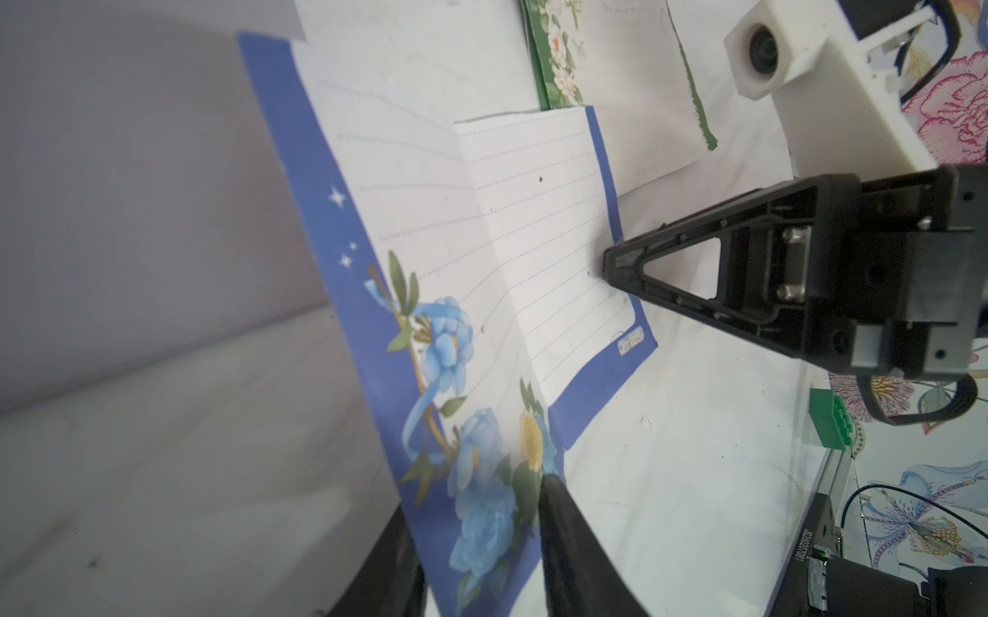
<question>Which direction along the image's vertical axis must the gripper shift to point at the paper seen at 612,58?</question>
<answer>Up</answer>
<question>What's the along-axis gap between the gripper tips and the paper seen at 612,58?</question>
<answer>Approximately 0.168 metres</answer>
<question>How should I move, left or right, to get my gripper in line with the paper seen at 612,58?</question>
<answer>Right</answer>
